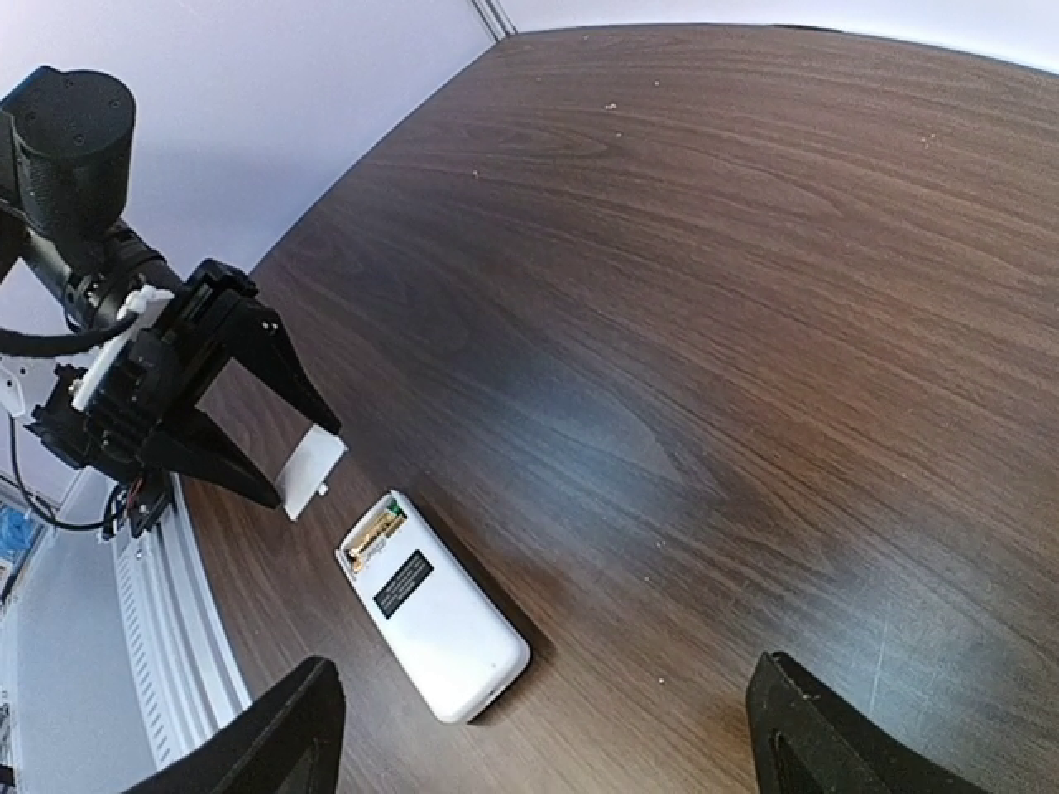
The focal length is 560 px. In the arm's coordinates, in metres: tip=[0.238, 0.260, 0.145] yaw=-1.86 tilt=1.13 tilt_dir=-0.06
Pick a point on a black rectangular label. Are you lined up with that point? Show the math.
Black rectangular label: at (417, 569)
Spot straight below the gripper: (698, 722)
Gap right in the picture ≈ -0.126 m
Gap up in the picture ≈ 0.083 m
Picture right, in the arm's axes = (cos(yaw), sin(yaw)) = (cos(-1.86), sin(-1.86)) = (-0.285, -0.958)
Picture up, in the arm's axes = (-sin(yaw), cos(yaw)) = (0.958, -0.285)
Move = gap right * picture right + gap up * picture up = -0.126 * (-0.285, -0.958) + 0.083 * (0.958, -0.285) = (0.115, 0.097) m
New position = tip + move = (0.238, 0.260) + (0.115, 0.097) = (0.353, 0.357) m
Distance to move = sqrt(0.115^2 + 0.097^2) = 0.150 m
Lined up (within 0.02 m)? 0.150 >= 0.02, so no
